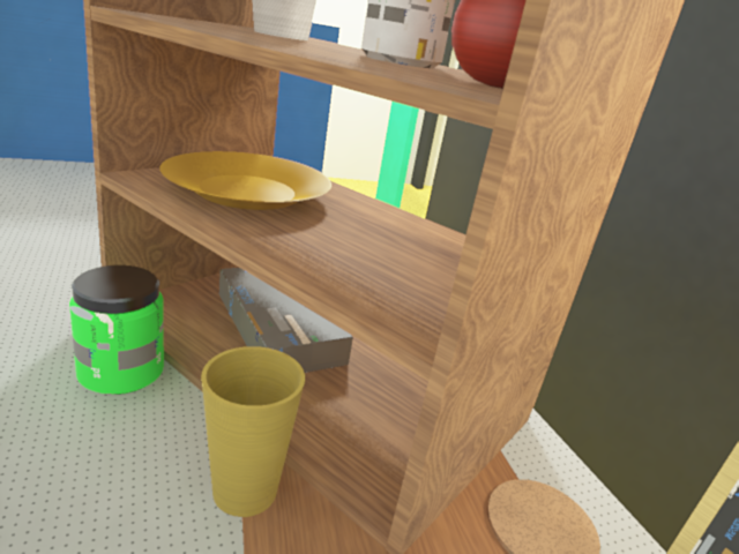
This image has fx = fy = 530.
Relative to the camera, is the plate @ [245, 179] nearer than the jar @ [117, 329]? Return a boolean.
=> false
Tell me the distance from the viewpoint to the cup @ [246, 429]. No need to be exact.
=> 35 centimetres
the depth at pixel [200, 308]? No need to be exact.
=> 63 centimetres
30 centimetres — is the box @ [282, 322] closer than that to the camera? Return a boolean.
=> false
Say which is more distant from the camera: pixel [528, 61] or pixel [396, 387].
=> pixel [396, 387]
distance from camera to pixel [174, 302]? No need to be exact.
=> 64 centimetres
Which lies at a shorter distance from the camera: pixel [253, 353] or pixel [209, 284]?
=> pixel [253, 353]
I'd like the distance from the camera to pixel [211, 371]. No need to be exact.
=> 38 centimetres
